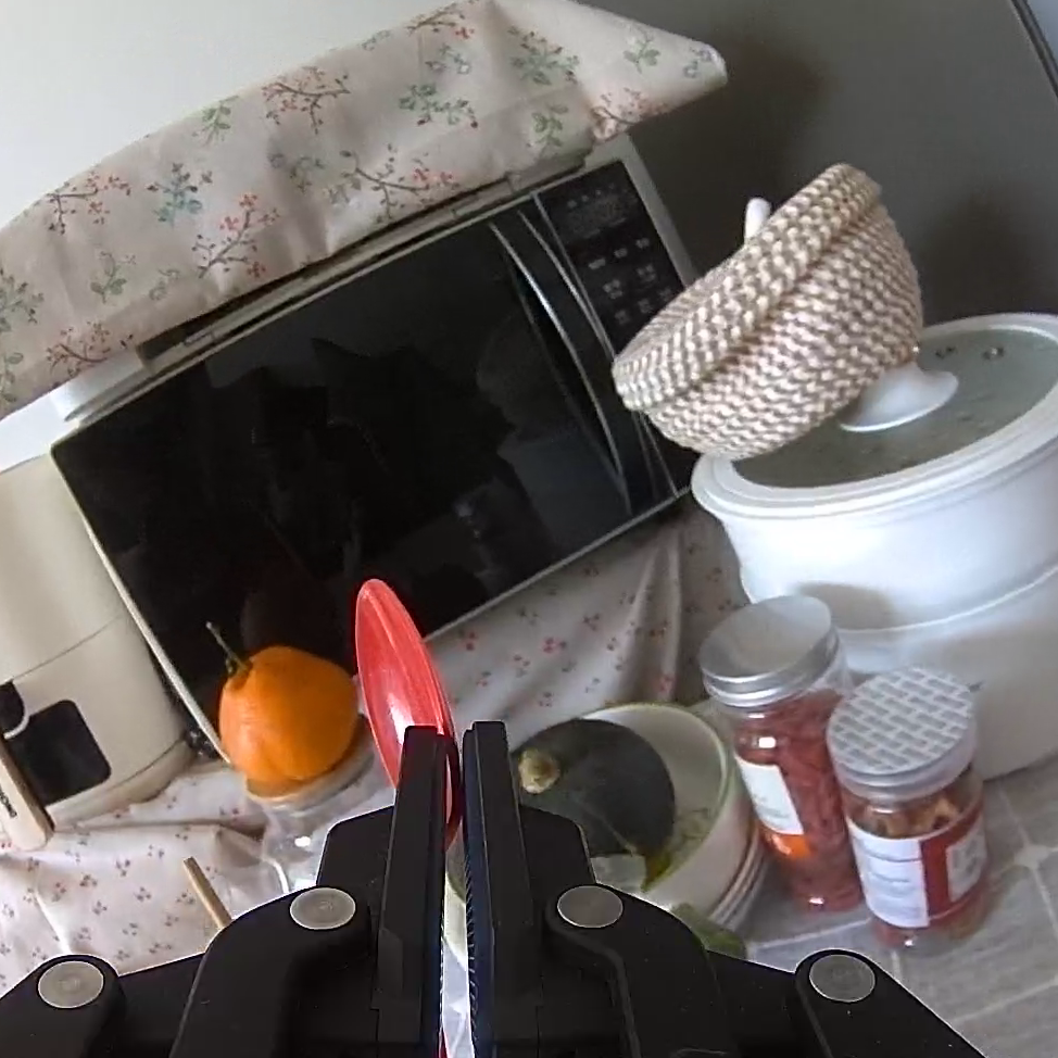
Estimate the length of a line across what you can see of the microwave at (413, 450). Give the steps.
Real size: about 26.3 cm
Endpoints: (326, 264), (486, 606)
Size in pixels = sqrt((486 - 326)^2 + (606 - 264)^2) = 378 px
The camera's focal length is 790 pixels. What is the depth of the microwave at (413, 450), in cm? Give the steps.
Depth = focal length * real size / size in pixels = 790 * 26.3 / 378 = 55.0 cm
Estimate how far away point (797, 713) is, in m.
0.283
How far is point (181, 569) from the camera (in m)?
0.511
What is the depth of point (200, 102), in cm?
76.4
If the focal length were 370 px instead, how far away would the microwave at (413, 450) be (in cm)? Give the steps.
Depth = focal length * real size / size in pixels = 370 * 26.3 / 378 = 25.7 cm
